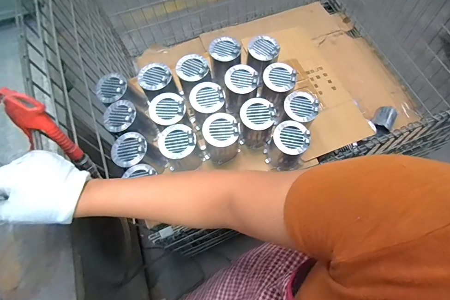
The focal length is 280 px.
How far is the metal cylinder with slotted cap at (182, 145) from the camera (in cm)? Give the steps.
Endpoints: (173, 124), (186, 170)
Real size ≈ 12.0 cm
Size in the image = √((186 - 173)² + (170 - 124)²) = 48 px
Distance = focal length · real size / size in the image = 280 · 12.0 / 48 = 70.0 cm
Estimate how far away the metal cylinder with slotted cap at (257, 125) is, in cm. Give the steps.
Endpoints: (257, 97), (257, 147)
Real size ≈ 13.3 cm
Size in the image = 147 - 97 = 50 px
Distance = focal length · real size / size in the image = 280 · 13.3 / 50 = 74.5 cm
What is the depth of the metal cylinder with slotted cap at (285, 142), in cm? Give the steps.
Endpoints: (287, 120), (287, 170)
Real size ≈ 12.9 cm
Size in the image = 170 - 120 = 50 px
Distance = focal length · real size / size in the image = 280 · 12.9 / 50 = 72.2 cm
